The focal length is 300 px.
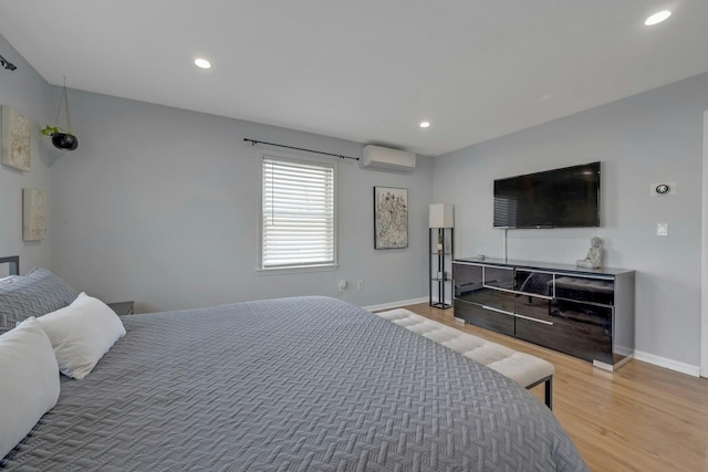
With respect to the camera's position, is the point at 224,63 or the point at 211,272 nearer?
the point at 224,63

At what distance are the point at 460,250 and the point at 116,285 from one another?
4.30 m

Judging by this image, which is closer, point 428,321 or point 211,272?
point 428,321

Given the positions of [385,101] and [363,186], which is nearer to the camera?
[385,101]

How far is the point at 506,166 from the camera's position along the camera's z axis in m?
3.91

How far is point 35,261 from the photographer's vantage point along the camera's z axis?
7.91 feet

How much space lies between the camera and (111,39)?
2.00 m

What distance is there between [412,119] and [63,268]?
12.3 feet

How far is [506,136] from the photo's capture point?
3.91 metres

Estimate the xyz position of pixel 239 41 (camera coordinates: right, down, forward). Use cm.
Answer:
(-78, -133, 202)

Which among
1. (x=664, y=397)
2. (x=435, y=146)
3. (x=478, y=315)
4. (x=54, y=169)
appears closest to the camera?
(x=664, y=397)

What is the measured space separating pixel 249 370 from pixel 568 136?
3868 millimetres

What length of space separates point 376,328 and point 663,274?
280cm

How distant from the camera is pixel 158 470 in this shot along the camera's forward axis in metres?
0.68

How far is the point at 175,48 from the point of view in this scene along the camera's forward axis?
6.85 feet

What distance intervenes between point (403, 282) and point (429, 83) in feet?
9.62

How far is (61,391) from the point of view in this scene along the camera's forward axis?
1.01 m

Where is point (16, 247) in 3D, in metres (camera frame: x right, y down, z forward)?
(-2.46, 0.08, 2.15)

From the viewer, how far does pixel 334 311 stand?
2.00m

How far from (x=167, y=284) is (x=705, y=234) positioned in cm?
486

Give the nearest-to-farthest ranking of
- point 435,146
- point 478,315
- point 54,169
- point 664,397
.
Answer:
point 664,397 → point 54,169 → point 478,315 → point 435,146

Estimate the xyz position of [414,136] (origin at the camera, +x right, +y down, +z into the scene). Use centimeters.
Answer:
(81, -133, 395)

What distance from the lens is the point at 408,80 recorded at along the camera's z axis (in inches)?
98.9
